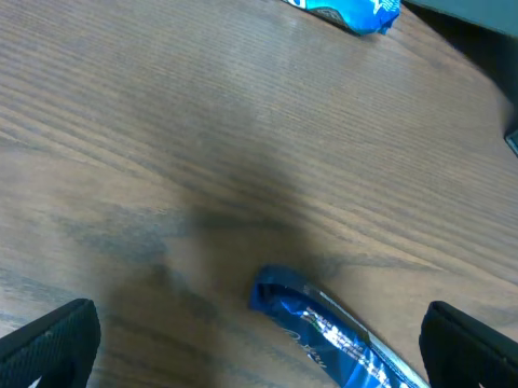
[request] Check: the blue-edged packet at (358, 361) lies to the left of the end effector? Yes or no?
[reply] No
[request] What's the depth to the blue-edged packet at (358, 361)?
[reply] Roughly 180mm
[request] how far up or down should you move the gripper, in its own frame, to line up on the blue-edged packet at (358, 361)?
[reply] 84mm down
